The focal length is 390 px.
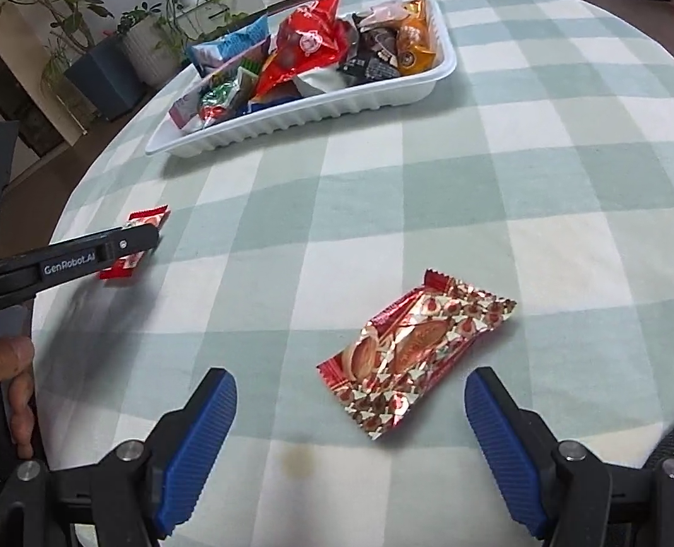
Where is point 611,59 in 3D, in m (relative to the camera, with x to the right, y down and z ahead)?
(0.228, -0.180, 0.227)

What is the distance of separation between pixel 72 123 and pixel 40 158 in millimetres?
610

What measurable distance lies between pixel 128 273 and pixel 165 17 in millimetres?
2273

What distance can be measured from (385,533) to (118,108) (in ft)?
9.224

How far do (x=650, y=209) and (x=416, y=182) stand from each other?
13.6 centimetres

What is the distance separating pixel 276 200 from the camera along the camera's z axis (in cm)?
24.9

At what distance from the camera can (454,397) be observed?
14.2cm

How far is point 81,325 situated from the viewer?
25.9cm

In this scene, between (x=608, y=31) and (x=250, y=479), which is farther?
(x=608, y=31)

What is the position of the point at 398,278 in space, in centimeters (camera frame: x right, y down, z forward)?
(2.9, 0.2, 18.4)

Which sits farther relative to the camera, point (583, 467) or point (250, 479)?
point (250, 479)

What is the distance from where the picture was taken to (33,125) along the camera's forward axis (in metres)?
2.318

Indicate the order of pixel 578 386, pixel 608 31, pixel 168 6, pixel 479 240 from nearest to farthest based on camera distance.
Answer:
pixel 578 386, pixel 479 240, pixel 608 31, pixel 168 6

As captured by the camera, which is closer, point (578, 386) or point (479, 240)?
point (578, 386)

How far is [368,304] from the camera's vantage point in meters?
0.181

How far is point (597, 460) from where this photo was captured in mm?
64

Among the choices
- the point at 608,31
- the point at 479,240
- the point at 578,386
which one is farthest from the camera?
the point at 608,31

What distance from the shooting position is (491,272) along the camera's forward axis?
16.8 cm

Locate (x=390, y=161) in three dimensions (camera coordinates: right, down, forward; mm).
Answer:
(33, -70, 233)

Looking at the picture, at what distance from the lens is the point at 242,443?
0.160m

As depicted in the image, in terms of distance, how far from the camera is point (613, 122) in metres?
0.191

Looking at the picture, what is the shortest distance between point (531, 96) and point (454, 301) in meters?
0.183
